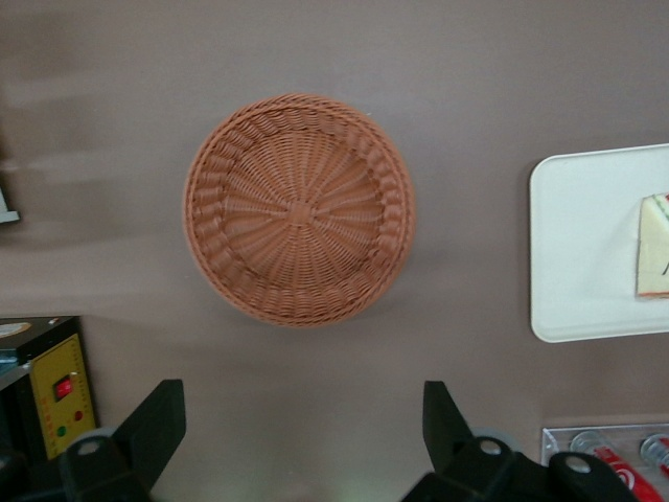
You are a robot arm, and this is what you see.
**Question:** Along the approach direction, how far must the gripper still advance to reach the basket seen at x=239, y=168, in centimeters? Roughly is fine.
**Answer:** 40 centimeters

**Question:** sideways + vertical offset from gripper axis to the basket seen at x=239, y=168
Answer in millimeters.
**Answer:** 115 millimeters to the left, 104 millimeters up

